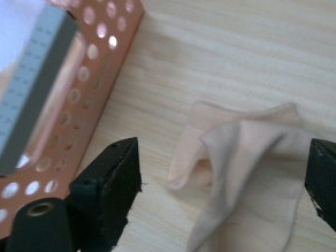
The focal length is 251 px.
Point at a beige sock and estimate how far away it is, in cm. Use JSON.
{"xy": [245, 190], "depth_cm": 16.4}
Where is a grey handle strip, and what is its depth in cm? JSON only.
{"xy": [21, 98], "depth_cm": 10.5}
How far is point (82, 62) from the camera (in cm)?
14.8
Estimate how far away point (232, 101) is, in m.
0.179
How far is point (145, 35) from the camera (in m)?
0.197
